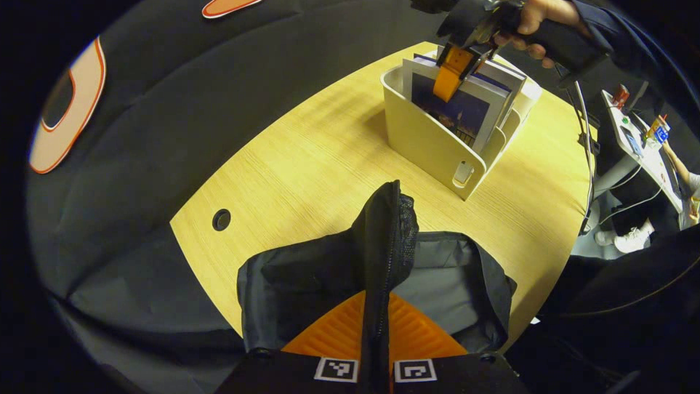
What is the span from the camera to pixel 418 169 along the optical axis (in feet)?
1.508

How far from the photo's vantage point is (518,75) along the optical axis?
9.52 inches

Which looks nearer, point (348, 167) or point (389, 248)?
point (389, 248)

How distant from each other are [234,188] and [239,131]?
0.157 m

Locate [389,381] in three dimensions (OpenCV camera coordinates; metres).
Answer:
(0.011, 0.070, 0.054)

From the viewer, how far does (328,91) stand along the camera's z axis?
61.2cm

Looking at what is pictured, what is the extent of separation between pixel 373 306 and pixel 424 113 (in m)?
0.314

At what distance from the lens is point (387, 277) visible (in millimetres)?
121

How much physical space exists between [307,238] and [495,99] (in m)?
0.403

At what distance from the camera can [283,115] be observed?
58.7cm

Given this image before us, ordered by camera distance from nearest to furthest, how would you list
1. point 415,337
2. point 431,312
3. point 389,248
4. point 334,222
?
point 415,337
point 389,248
point 431,312
point 334,222

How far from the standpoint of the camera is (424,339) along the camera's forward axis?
0.257ft

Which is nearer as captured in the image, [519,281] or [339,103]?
[519,281]

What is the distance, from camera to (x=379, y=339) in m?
0.082

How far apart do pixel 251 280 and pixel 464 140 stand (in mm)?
434

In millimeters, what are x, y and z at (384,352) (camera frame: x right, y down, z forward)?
(12, 70, 72)

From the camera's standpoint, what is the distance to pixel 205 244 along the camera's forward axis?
459 millimetres
